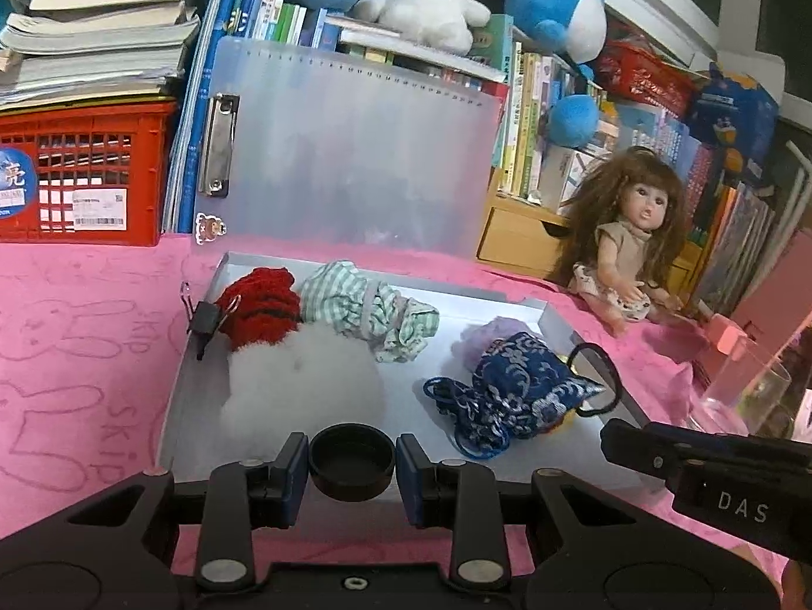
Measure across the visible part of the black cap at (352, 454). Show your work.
True size: about 2.8 cm
Opposite edges: (352, 423), (352, 502)
Size in the image = 502 - 423 = 79 px
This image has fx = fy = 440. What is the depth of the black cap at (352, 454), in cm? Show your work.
Distance from the camera = focal length * true size / size in the image = 440 * 2.8 / 79 = 15.6 cm
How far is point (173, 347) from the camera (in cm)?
27.2
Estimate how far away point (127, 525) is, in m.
0.066
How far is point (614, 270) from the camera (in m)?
0.466
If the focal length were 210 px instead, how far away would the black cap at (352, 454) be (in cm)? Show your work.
Distance from the camera = focal length * true size / size in the image = 210 * 2.8 / 79 = 7.4 cm
